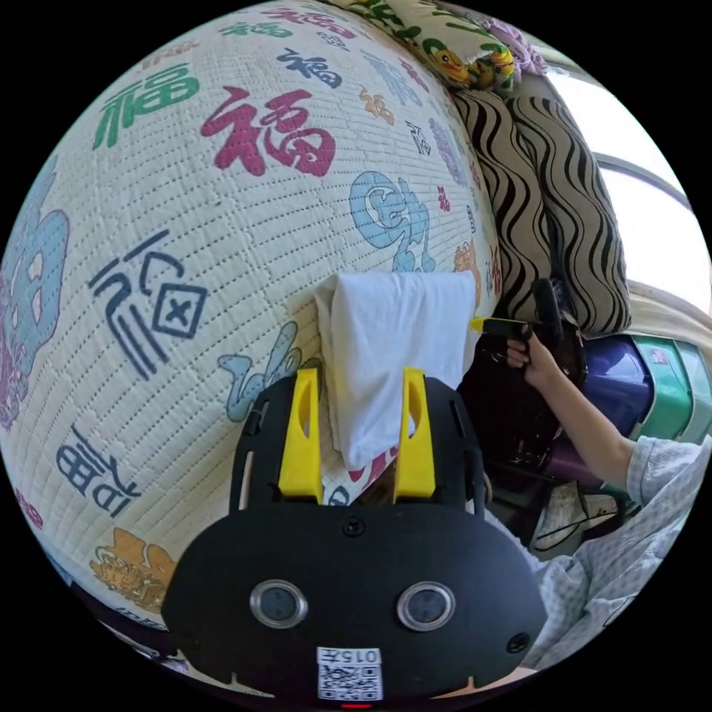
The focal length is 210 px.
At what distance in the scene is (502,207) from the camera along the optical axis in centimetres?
45.4

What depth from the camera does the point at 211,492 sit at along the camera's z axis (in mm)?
100

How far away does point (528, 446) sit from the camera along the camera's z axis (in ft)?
1.900

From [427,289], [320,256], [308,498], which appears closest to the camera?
[308,498]

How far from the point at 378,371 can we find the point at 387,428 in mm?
55

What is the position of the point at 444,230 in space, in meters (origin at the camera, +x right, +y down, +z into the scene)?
(0.118, -0.183, 0.236)

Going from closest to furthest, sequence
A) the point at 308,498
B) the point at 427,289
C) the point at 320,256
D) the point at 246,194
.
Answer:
1. the point at 308,498
2. the point at 246,194
3. the point at 320,256
4. the point at 427,289

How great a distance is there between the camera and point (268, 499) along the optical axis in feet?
0.187

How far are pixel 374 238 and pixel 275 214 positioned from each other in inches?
3.32

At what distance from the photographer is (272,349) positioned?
117 mm

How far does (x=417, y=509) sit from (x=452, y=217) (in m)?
0.355

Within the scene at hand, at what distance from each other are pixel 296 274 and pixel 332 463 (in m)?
0.144

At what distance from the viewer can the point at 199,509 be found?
93 mm

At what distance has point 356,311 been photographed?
120 mm

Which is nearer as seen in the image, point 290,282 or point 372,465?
point 290,282

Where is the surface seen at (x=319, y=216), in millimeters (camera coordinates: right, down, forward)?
(-26, -96, 115)

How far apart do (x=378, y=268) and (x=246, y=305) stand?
0.110 meters

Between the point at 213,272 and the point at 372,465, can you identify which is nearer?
the point at 213,272

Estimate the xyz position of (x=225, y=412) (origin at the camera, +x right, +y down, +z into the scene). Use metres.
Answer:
(-0.076, 0.028, 0.103)

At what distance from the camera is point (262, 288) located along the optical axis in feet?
0.341

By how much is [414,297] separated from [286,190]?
116 millimetres

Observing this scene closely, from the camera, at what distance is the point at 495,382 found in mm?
635
